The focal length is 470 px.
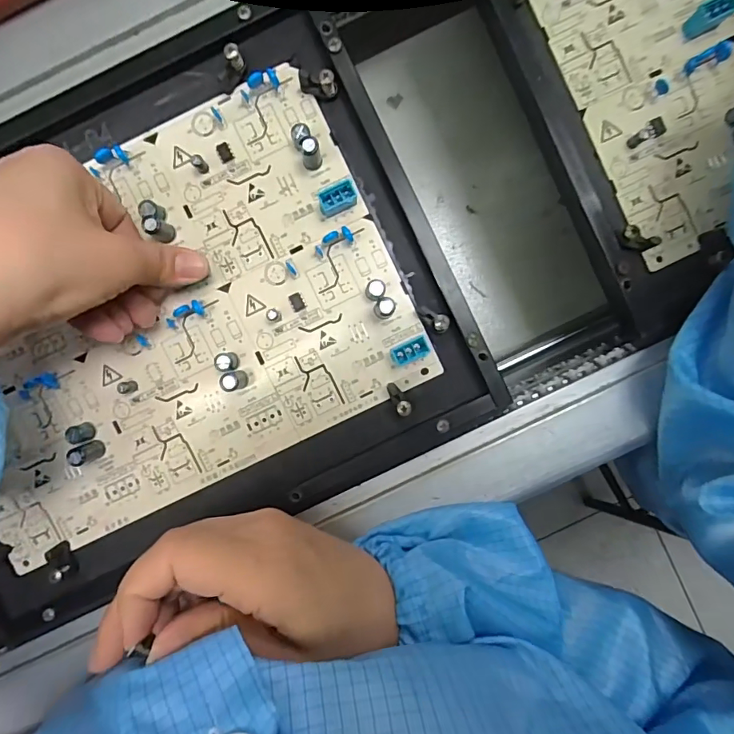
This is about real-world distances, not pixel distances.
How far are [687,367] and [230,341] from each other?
23.4cm

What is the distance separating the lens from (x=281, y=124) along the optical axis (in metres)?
0.257

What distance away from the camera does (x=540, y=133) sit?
258 mm

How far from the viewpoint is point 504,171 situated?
36.0 cm

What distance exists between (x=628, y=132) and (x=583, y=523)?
94.4 centimetres

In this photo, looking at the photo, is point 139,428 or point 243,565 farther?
point 139,428

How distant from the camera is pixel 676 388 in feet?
0.741

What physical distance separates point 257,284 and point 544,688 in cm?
23.4

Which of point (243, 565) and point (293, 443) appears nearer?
point (243, 565)

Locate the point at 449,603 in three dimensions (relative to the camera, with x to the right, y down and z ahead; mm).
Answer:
(36, 104, 209)

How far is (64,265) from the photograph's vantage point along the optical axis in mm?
178

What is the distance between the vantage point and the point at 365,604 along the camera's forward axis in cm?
20.5

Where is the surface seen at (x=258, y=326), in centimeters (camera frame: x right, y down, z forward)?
(-6.1, -2.3, 26.4)

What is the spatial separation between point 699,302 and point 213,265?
10.29 inches

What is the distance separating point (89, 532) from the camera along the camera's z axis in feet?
0.882

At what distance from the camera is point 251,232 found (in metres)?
0.261

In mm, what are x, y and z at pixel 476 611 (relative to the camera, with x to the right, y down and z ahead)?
(49, 110, 214)

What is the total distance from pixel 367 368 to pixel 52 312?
0.151 m

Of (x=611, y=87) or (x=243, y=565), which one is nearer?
(x=243, y=565)

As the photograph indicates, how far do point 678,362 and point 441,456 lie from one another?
0.410 feet

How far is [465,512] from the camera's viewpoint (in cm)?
25.6
